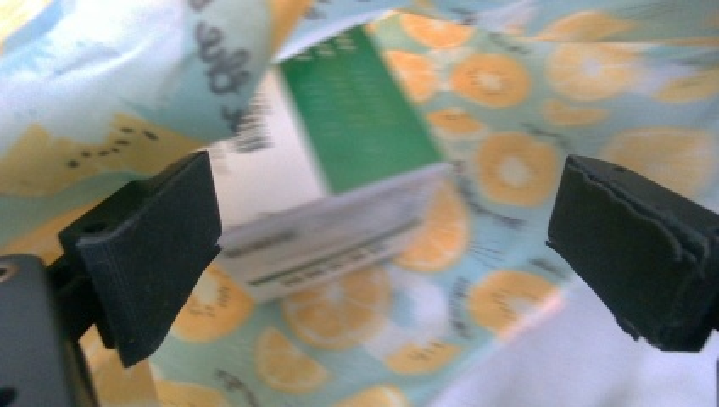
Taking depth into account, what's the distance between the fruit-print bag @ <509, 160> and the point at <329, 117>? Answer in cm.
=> Estimated: 12.5 cm.
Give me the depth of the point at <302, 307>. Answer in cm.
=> Around 16.8 cm.
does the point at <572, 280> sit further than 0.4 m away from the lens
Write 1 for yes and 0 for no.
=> 0
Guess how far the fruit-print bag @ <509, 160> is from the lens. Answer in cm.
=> Close to 20.6 cm.
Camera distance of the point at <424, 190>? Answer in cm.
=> Roughly 13.0 cm from the viewpoint.
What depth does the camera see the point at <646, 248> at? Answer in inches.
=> It's roughly 2.6 in from the lens.
